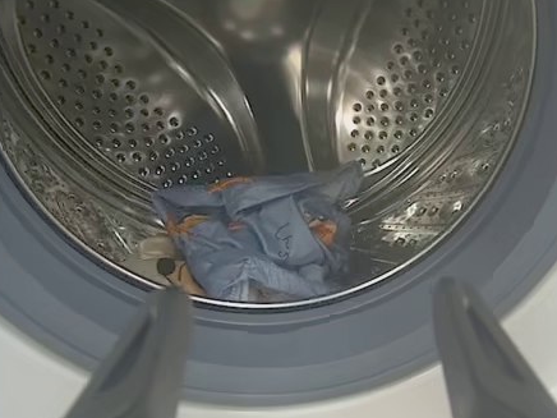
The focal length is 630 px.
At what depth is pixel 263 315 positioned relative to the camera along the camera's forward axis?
0.394 m

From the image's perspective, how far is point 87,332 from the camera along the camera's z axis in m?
0.319

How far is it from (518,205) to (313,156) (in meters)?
0.331

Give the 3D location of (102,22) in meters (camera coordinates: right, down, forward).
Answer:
(-0.162, -0.174, 0.604)

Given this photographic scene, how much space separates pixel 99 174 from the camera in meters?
0.657

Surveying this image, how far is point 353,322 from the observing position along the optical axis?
36.1 centimetres

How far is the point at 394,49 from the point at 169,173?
0.259m

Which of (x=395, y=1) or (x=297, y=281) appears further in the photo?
(x=395, y=1)

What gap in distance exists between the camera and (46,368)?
1.070 ft

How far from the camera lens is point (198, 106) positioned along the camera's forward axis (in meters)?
0.629

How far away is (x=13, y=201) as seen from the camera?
0.343 metres

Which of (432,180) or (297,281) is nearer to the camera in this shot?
(297,281)

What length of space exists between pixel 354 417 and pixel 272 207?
196mm

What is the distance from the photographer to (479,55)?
2.026 ft

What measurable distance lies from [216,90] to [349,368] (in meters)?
0.357

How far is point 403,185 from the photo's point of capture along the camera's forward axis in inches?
25.15

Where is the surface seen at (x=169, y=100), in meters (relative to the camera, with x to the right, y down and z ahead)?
(-0.106, -0.106, 0.631)

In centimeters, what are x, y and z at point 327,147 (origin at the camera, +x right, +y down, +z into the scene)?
(5.2, -6.1, 63.2)

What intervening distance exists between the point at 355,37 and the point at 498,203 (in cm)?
31.3
